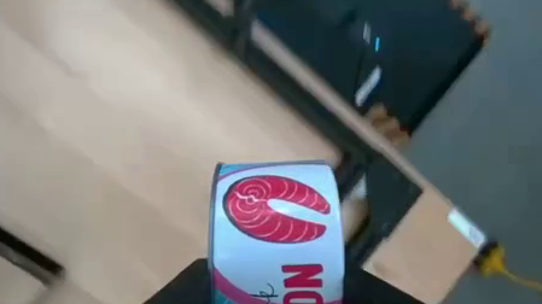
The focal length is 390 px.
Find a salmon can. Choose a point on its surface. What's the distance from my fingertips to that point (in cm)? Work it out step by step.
Where the fingertips would meet: at (273, 272), depth ≈ 10.9 cm
Salmon can: at (277, 251), depth ≈ 9.3 cm
Ahead = object depth − fingertip depth = 9.3 − 10.9 = -1.6 cm
Right of the fingertips ≈ -0.1 cm
Down from the fingertips ≈ -0.8 cm
Distance = √(ahead² + right² + down²) = √((-1.6)² + (-0.1)² + (-0.8)²) = 1.8 cm
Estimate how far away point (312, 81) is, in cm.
34.5
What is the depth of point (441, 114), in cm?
132.7
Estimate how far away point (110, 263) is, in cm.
35.0
